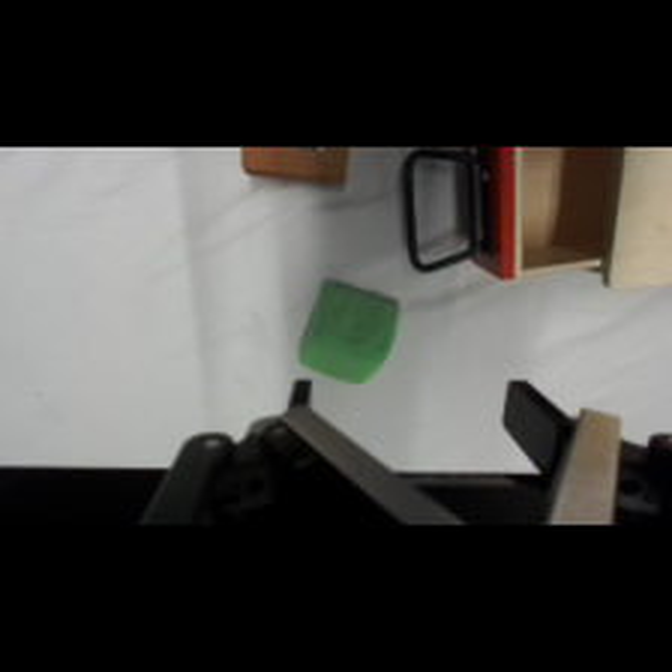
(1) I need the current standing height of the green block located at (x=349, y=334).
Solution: 4.0cm
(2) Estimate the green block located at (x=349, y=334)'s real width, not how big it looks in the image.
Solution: 8.4cm
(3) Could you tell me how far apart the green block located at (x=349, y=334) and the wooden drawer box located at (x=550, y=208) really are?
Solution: 22.7cm
